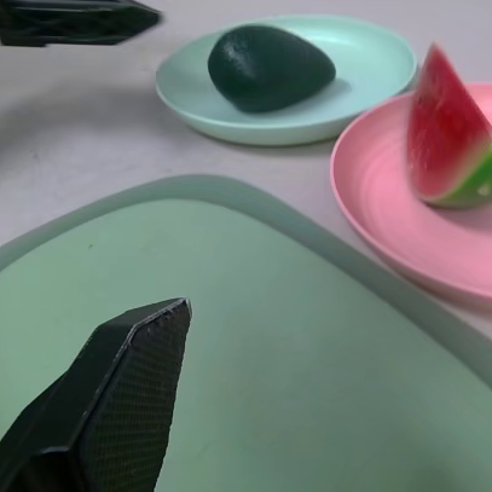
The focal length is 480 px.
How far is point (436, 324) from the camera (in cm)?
21.6
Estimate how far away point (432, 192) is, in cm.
25.2
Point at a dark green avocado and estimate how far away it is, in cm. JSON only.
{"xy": [266, 69], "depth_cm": 32.3}
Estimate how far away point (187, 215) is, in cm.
27.9
